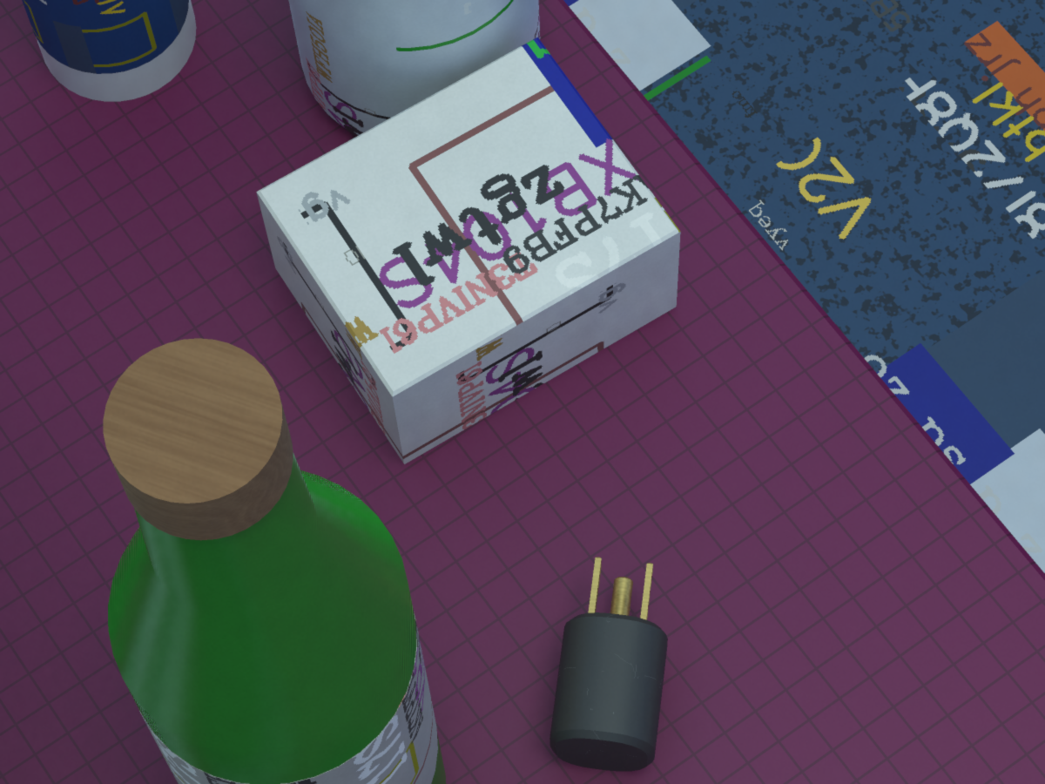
1. Along the viewing direction, how far away is the plug at <610, 683>?
The depth is 63.8 cm.
2. the depth at point <515, 295>?
Around 66.3 cm.
3. what is distance of the box at <472, 248> to the camera
It's roughly 66.9 cm from the lens.
4. What depth would a depth sensor at the camera report for the bottle at <256, 591>?
Roughly 48.2 cm from the viewpoint.
5. Measured from the camera, is point <399, 700> farther than point <452, 701>? Return a boolean.
False
6. How much distance separates the camera from point <846, 323>?
141.8 cm from the camera.
7. What's the camera depth reading for point <428, 665>?
Roughly 67.1 cm.
8. Quick sanity check: point <120, 68> more than 40 cm out from the camera? Return a boolean.
True
